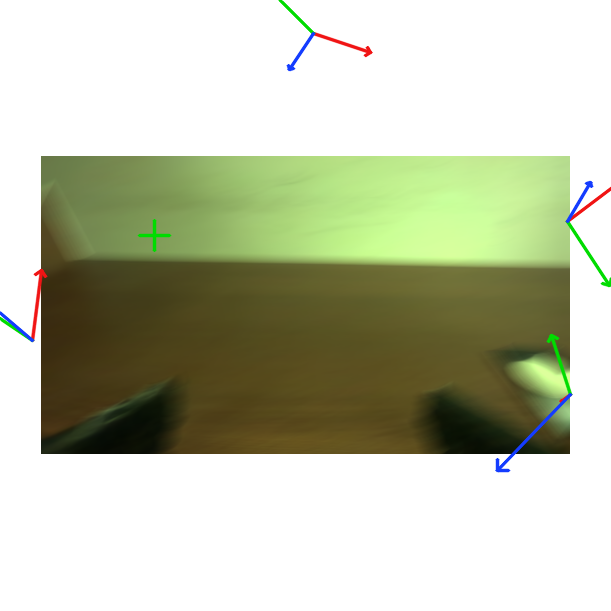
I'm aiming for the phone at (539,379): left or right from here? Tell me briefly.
Right for the phone at (539,379).
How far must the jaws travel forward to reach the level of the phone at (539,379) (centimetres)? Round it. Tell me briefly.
Around 17 cm to go.
